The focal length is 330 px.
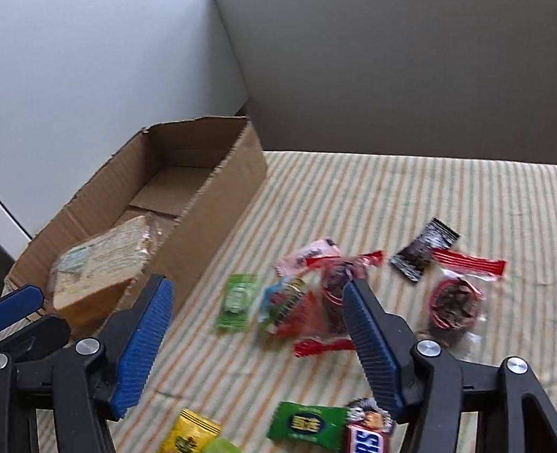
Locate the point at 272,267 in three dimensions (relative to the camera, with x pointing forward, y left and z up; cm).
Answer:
(25.4, 0.4, -3.2)

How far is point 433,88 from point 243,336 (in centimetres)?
62.5

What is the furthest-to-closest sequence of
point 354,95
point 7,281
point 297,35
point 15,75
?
point 354,95
point 297,35
point 15,75
point 7,281

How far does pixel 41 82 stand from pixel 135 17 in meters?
0.215

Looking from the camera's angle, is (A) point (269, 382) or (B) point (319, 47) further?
(B) point (319, 47)

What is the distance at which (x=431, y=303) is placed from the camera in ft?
0.575

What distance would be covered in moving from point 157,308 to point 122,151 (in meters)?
0.306

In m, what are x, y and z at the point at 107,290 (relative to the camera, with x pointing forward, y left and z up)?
(0.229, 0.132, -0.053)

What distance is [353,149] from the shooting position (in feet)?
2.583

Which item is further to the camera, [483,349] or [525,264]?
[525,264]

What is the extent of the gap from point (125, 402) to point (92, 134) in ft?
1.532

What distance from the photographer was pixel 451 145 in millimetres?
670

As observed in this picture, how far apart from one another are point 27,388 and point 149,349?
3.8 centimetres

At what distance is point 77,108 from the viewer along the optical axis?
388 mm

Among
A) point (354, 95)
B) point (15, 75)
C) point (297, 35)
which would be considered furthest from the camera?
point (354, 95)

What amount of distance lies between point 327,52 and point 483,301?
0.607m

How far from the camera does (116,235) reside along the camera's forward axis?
266 mm

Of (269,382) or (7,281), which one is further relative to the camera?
(7,281)

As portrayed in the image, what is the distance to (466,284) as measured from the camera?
0.559 feet

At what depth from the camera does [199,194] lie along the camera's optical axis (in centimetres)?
23.4

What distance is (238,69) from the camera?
729mm

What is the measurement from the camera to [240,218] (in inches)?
11.79

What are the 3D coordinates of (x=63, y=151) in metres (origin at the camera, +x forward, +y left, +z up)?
(0.382, 0.301, 0.100)
